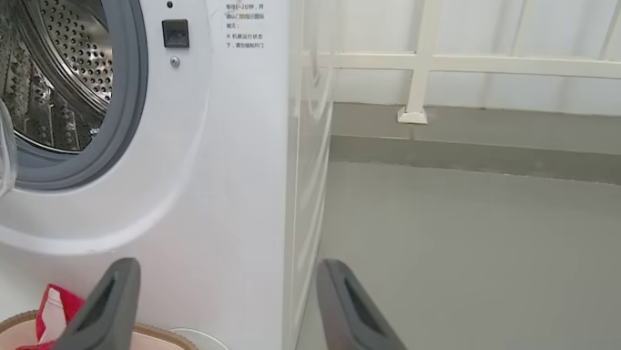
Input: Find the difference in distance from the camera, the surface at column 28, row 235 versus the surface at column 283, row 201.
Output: 8.9 centimeters.
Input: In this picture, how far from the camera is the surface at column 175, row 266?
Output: 50.6 centimeters.
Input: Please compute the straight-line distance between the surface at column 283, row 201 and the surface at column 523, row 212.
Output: 88.8 centimeters.
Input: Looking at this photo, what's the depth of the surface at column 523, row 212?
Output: 116.9 centimeters.
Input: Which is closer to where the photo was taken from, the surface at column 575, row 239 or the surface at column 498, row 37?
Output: The surface at column 575, row 239.
